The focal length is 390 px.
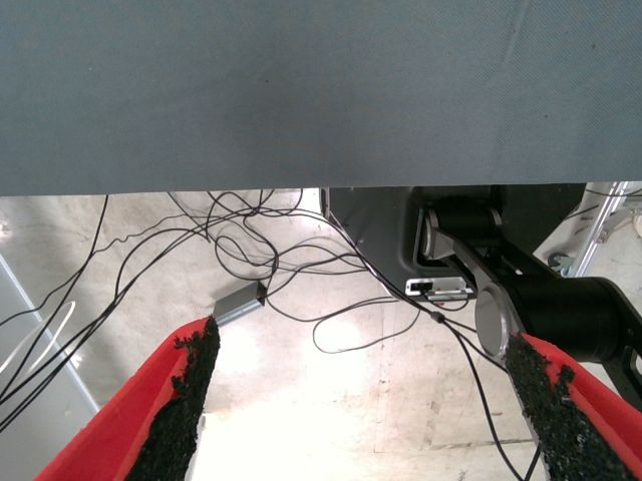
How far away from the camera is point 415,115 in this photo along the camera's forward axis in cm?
22.1

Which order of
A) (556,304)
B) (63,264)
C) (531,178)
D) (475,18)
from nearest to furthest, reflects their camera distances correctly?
(475,18) < (531,178) < (556,304) < (63,264)

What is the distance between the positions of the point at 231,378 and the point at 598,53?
1.869 meters

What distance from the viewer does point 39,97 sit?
20.8cm

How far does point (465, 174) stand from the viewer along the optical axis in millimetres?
243

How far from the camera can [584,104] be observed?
221 mm

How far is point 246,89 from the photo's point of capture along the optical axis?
0.688ft

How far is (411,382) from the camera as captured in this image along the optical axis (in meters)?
1.883

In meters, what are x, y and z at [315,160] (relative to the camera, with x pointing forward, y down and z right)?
(0.235, -0.050, -0.007)

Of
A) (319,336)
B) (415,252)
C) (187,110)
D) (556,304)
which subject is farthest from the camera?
(319,336)

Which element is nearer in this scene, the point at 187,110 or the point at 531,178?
the point at 187,110

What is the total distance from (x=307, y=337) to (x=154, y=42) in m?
1.550

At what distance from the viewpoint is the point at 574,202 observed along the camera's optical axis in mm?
931

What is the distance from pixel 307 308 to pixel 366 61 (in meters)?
1.401

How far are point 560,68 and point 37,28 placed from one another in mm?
269

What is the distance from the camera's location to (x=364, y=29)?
0.640 ft

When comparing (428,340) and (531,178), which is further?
(428,340)

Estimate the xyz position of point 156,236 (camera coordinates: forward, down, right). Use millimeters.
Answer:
(1325, -25, -582)

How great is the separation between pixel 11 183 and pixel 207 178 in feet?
0.390

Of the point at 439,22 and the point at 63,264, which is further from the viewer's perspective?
the point at 63,264

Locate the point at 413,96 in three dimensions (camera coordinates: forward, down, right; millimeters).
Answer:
(215, -82, 48)

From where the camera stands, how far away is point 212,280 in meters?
1.447

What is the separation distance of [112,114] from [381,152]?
15.4cm
